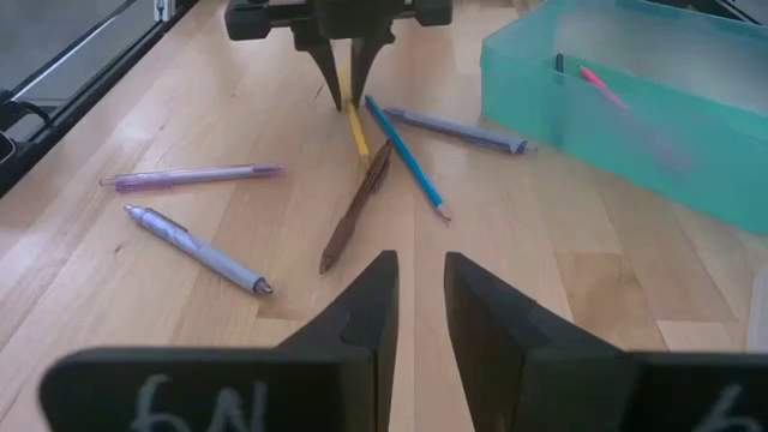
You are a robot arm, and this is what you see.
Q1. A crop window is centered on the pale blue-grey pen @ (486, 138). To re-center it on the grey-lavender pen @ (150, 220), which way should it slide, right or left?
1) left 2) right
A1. 1

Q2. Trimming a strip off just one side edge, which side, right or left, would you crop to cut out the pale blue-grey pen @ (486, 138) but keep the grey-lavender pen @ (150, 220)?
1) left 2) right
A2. 2

